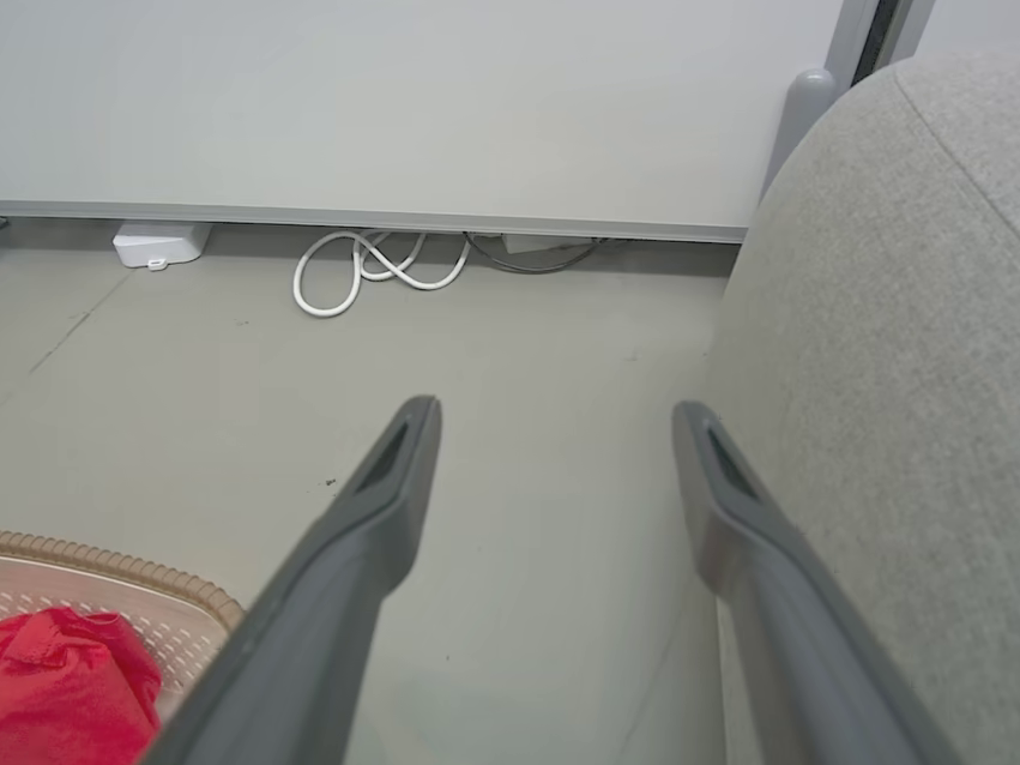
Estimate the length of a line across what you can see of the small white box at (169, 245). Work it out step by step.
Real size ≈ 10.0 cm
Opposite edges: (114, 244), (202, 247)
Apparent size = √((202 − 114)² + (247 − 244)²) = 88 px
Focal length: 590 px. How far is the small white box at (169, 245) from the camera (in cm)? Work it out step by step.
Depth = focal length × real size / apparent size = 590 × 10.0 / 88 = 67.0 cm
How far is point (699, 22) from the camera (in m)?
0.490
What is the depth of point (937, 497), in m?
0.143
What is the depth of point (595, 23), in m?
0.496
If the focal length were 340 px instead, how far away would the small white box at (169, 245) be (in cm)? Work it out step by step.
Depth = focal length × real size / apparent size = 340 × 10.0 / 88 = 38.6 cm
